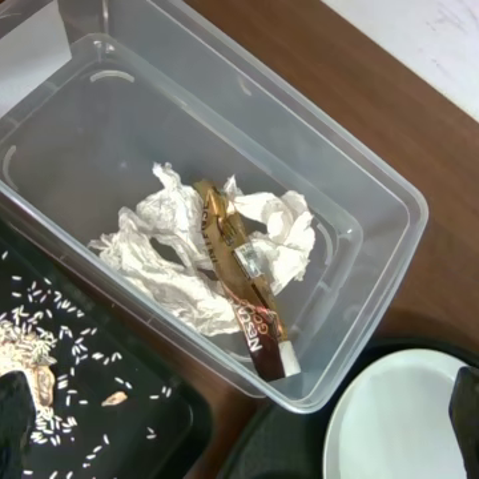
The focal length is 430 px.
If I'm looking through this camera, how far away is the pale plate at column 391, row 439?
Around 369 mm.

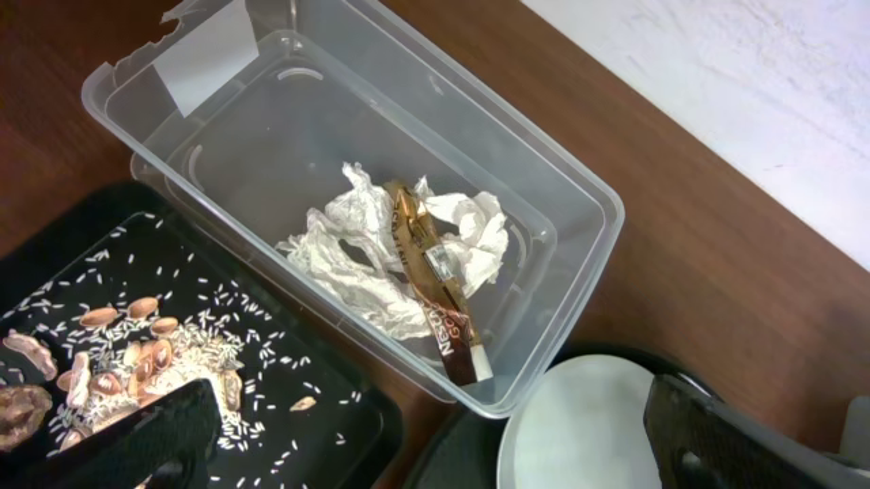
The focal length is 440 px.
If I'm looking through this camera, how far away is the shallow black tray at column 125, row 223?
Around 328 mm.

